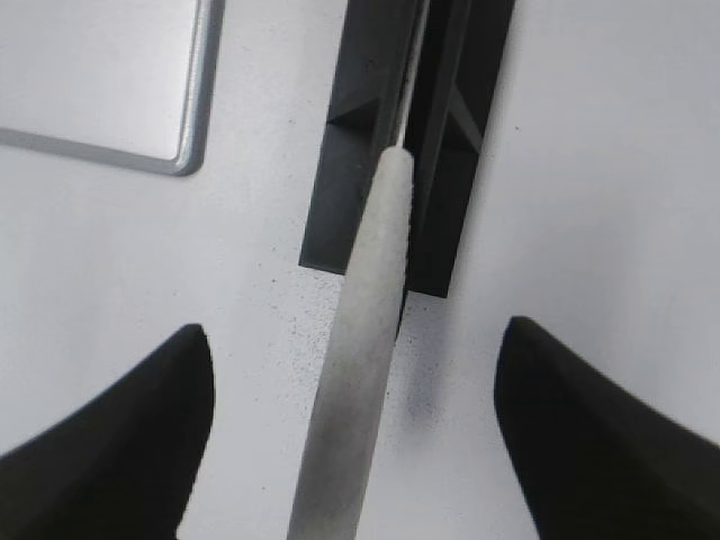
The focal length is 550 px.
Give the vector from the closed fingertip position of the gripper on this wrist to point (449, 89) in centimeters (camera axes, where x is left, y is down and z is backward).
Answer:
(-2.5, -7.0, -3.3)

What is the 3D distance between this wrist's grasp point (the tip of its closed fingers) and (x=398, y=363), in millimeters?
180

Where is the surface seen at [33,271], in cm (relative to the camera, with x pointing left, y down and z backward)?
(17.5, 1.2, -29.6)

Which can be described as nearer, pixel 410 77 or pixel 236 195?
pixel 410 77

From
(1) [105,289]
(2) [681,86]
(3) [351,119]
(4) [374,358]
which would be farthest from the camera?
(1) [105,289]

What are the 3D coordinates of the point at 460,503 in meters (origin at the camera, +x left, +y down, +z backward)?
(-0.054, 0.139, -0.305)

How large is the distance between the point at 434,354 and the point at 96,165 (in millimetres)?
202

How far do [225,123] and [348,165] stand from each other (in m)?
0.07

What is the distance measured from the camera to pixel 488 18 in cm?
26.6

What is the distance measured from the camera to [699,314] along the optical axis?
0.28 metres

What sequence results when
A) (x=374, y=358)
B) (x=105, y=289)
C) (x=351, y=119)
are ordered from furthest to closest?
(x=105, y=289)
(x=351, y=119)
(x=374, y=358)

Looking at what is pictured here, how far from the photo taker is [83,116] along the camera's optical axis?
279mm

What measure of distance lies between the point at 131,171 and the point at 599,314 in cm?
25.3

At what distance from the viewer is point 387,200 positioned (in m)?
0.15

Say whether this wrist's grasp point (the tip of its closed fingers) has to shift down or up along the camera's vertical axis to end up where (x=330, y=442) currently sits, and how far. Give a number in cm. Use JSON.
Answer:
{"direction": "down", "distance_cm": 2.5}

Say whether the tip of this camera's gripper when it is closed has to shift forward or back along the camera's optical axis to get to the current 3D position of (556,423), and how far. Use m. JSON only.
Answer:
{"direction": "back", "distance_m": 0.030}

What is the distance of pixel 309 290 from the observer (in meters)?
0.29

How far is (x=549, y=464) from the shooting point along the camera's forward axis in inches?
3.75

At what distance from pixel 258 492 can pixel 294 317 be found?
0.332 feet

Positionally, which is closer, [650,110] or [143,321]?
[650,110]

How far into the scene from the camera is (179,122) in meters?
0.28

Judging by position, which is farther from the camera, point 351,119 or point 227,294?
point 227,294

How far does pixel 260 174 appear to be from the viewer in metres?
0.28

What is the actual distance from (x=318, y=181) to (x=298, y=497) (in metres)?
0.16

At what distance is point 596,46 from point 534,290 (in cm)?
12.3

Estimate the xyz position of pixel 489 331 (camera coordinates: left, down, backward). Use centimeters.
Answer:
(-6.7, 4.3, -29.1)

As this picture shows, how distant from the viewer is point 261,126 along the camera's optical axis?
0.28 metres
